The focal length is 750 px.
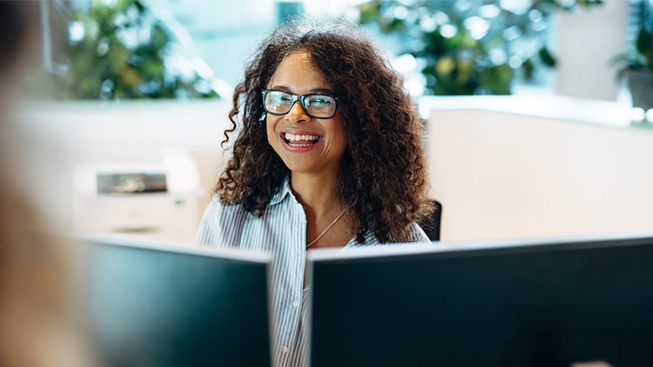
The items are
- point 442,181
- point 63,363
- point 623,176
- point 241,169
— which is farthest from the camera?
point 442,181

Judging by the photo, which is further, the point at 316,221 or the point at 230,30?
the point at 230,30

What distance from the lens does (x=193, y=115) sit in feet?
11.6

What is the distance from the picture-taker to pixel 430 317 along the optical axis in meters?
0.80

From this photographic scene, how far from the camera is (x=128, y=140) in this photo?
347 cm

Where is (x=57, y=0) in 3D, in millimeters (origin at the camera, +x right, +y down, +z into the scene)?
(-1526, -1041, 4258)

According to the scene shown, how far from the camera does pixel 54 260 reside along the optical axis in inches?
22.9

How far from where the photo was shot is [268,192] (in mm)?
1603

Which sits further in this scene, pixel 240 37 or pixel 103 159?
pixel 240 37

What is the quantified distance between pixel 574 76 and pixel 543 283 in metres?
4.77

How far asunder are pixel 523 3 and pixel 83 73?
9.94 ft

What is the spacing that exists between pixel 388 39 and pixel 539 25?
113cm

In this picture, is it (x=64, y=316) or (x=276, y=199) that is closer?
(x=64, y=316)

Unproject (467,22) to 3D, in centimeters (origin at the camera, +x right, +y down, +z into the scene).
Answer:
(99, -113, 524)

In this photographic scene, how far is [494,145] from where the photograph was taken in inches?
104

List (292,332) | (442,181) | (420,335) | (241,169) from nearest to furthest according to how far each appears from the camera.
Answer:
(420,335) → (292,332) → (241,169) → (442,181)

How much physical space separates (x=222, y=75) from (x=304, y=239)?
12.5 feet

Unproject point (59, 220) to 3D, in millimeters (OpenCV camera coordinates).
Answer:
(-193, 27, 543)

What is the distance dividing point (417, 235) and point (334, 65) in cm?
41

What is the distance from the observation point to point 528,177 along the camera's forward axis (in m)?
2.44

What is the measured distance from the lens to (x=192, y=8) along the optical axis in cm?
505

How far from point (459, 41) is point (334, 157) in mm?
3647

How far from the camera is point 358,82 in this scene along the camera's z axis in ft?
5.17
